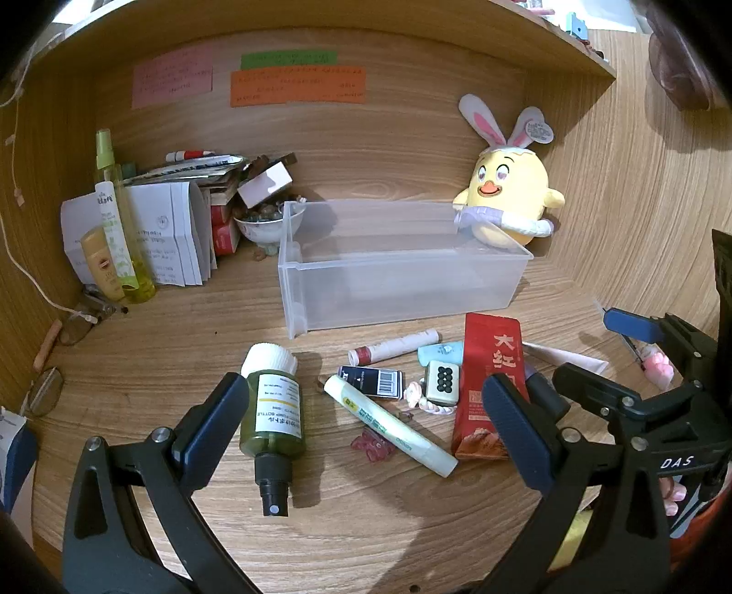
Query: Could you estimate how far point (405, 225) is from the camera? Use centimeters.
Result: 38.2 cm or so.
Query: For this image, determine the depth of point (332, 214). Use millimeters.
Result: Maybe 350 mm.
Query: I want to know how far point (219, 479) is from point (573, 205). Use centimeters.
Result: My estimate is 56.1 cm.
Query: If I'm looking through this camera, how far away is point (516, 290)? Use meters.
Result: Somewhere near 0.342 m.
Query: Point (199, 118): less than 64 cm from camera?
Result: Yes.
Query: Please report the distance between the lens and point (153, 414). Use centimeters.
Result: The camera is 16.4 cm from point (153, 414).
